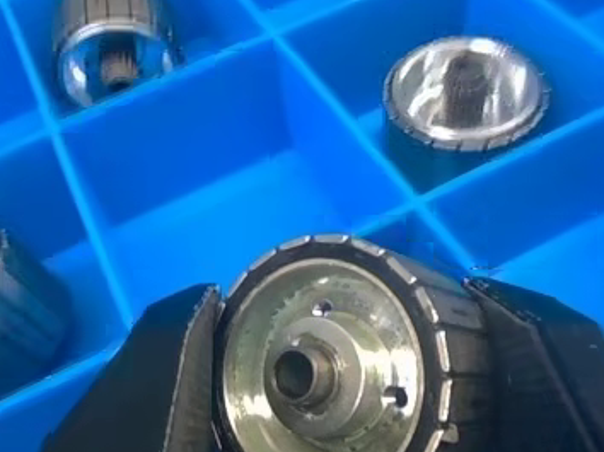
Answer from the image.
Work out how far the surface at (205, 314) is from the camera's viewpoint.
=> 9.7 cm
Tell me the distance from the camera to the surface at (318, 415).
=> 9.0 cm
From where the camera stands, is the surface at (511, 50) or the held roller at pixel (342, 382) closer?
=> the held roller at pixel (342, 382)
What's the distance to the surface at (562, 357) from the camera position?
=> 7.7 cm
